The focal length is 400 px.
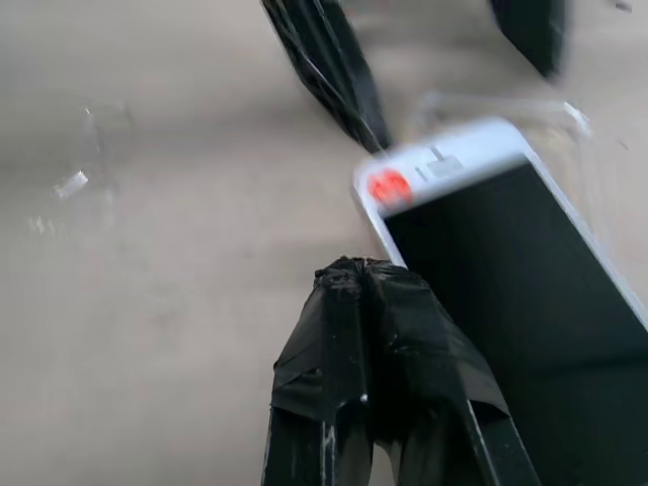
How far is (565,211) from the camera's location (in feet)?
0.39

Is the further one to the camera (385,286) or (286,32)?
(286,32)

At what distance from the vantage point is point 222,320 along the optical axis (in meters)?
0.11

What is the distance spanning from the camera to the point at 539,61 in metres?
0.14

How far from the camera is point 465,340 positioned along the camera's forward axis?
67 mm

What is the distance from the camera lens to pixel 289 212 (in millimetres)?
124

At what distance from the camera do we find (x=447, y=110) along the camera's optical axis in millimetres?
137

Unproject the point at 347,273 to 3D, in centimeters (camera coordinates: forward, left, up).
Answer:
(8.3, -0.6, -0.6)

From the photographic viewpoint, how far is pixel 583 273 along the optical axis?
0.372ft

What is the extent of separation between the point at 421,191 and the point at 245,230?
2.13 inches

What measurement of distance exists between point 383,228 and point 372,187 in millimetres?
13

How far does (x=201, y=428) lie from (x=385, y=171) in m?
0.09

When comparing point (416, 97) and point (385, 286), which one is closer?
point (385, 286)

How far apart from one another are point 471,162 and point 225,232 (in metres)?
0.08

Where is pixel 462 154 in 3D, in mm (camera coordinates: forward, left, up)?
(122, -43, 27)

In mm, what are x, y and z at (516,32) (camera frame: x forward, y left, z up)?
(146, -72, 77)

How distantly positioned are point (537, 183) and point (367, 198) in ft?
0.17

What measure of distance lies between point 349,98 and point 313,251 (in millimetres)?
47

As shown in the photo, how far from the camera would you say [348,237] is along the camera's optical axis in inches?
4.88

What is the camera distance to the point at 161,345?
109mm
